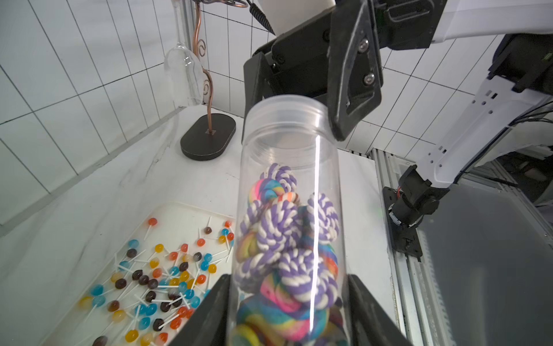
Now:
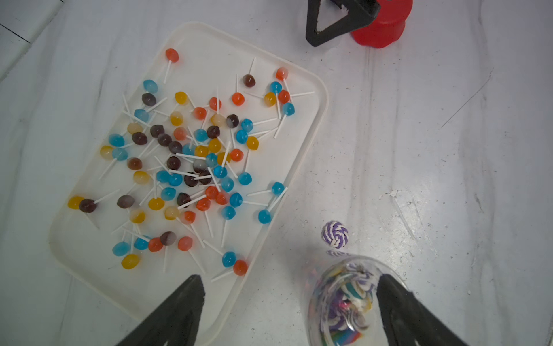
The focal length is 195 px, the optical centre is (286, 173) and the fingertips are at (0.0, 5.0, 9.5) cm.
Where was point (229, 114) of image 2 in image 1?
[195, 252]
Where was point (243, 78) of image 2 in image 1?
[204, 229]
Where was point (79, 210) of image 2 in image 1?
out of view
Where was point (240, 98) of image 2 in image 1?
[202, 241]
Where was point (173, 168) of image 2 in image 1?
[150, 300]
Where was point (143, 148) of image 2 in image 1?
[121, 291]
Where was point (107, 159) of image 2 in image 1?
[85, 309]
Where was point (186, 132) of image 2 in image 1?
[162, 271]
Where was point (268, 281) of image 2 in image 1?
out of view
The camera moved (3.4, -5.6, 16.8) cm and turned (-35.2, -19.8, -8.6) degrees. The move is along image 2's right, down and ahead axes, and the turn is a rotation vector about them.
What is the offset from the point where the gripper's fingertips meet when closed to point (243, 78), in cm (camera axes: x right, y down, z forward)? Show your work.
Match in image 1: (204, 229)
Lens distortion: small
Without the rotation = (204, 229) rotated by (35.2, 19.8, 8.6) degrees = (278, 97)
Shift in x = 278 − 243 = 35 px
Pixels from centre = 278 − 286 = -8 px
Depth = (focal length × move right − pixels from centre × move ahead) / shift = (195 × 3.4 − (-8) × 16.8) / 35 = (663 − (-134.4)) / 35 = 797.4 / 35 = 22.8 cm
Right of the camera ≈ -5.0 cm
Down from the camera ≈ -10.5 cm
Offset = (right, down, depth) − fingertips = (-5.0, -10.5, 22.8) − (0.0, 5.0, 9.5) = (-5.0, -15.5, 13.3) cm
Between the fingers? no
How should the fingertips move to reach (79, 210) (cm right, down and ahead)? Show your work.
Match in image 1: out of view, so can't triangulate
Depth ≈ 21.9 cm
Right of the camera ≈ -23.4 cm
Down from the camera ≈ 3.9 cm
Offset = (right, down, depth) − fingertips = (-23.4, 3.9, 21.9) − (0.0, 5.0, 9.5) = (-23.4, -1.1, 12.4) cm
Between the fingers? no
